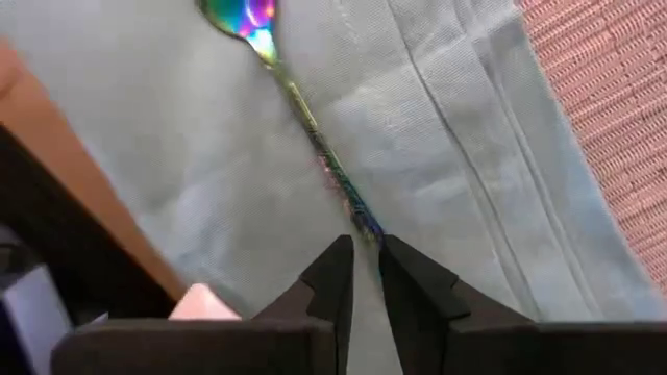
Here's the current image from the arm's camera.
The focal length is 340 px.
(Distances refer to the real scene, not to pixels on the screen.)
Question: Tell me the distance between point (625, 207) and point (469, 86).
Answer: roughly 8.2 cm

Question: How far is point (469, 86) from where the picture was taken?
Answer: 10.9 cm from the camera.

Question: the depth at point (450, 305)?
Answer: Maybe 6.2 cm.

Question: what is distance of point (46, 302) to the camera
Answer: Approximately 10.5 cm.

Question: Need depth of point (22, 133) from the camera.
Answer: Estimated at 11.6 cm.

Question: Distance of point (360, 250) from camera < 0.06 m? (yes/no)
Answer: No.

